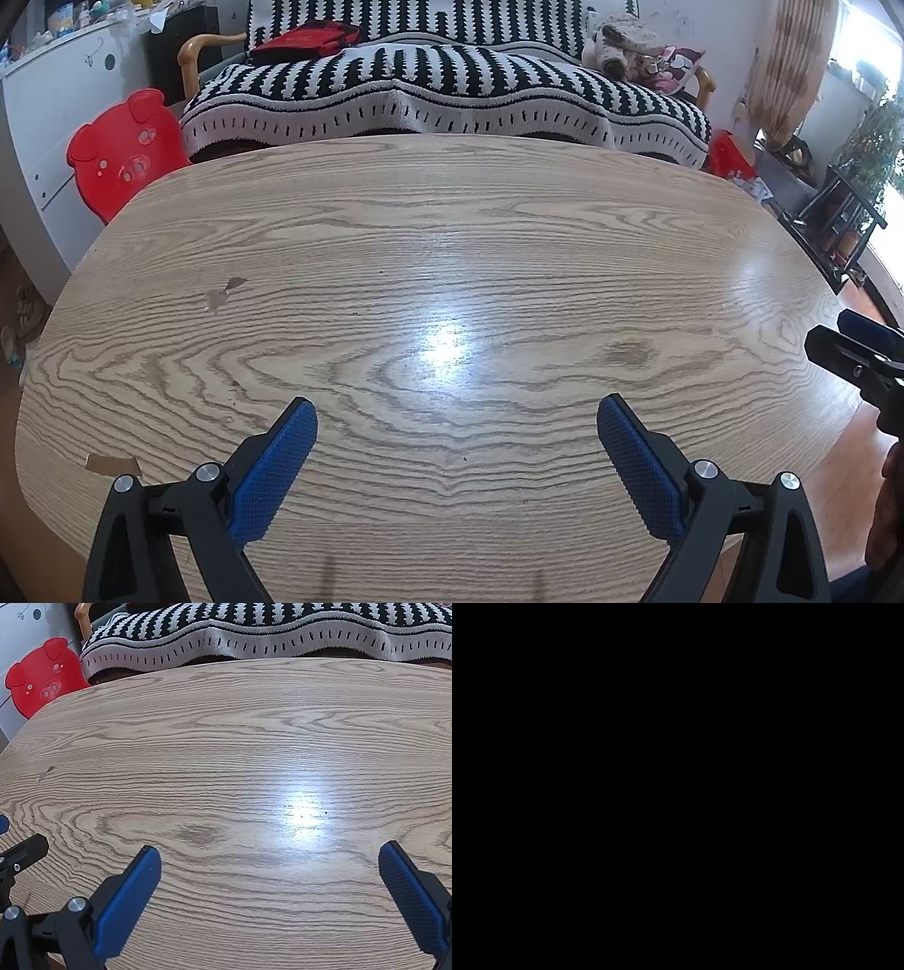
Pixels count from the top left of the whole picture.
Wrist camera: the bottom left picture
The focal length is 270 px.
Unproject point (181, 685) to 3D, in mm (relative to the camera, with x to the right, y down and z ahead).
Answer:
(-87, -182, 464)

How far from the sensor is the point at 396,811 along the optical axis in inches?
8.75

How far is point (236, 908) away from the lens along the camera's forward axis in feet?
0.667

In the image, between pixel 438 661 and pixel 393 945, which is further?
pixel 438 661

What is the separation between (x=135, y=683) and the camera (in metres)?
0.518

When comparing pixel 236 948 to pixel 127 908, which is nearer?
pixel 127 908

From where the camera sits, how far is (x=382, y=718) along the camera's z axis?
30.9 cm

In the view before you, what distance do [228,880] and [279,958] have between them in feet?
0.263

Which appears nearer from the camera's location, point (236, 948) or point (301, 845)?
point (236, 948)

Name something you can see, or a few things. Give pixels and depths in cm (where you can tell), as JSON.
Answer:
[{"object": "red pig-shaped stool", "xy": [40, 680]}, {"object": "sofa", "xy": [283, 617], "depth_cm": 70.7}]

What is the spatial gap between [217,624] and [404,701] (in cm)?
66.4

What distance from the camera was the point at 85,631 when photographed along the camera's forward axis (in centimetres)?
91.2

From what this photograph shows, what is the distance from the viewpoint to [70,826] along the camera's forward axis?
298mm

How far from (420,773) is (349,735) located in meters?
0.099

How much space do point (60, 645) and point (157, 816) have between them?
102.7cm

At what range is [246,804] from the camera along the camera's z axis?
268 mm

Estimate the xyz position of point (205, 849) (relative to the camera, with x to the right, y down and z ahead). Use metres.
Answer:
(-0.020, 0.058, 0.246)

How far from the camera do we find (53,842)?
0.288 meters
